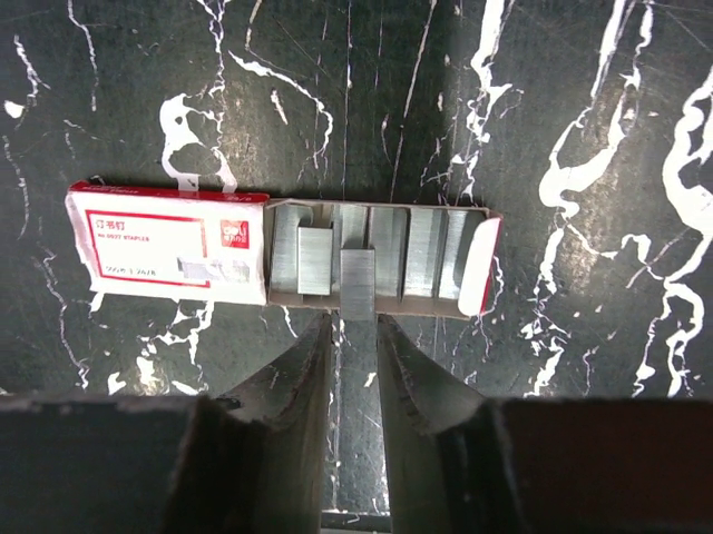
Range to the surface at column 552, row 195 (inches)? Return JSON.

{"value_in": 5.9}

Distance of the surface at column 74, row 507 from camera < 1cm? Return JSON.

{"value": false}

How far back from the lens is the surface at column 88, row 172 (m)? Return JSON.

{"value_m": 0.155}

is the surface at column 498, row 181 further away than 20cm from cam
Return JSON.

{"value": false}

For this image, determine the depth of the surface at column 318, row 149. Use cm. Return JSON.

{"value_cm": 14.8}

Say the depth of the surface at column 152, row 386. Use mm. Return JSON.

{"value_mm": 197}

